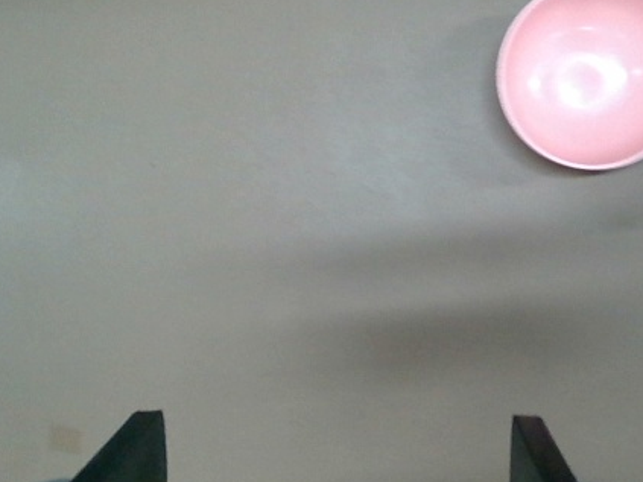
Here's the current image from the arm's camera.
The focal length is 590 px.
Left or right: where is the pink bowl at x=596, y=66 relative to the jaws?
right
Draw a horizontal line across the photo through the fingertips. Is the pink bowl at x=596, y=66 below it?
no
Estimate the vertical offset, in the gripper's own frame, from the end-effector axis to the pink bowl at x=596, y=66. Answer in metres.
0.139 metres up
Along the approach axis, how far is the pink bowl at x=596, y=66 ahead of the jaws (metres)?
approximately 0.302 metres
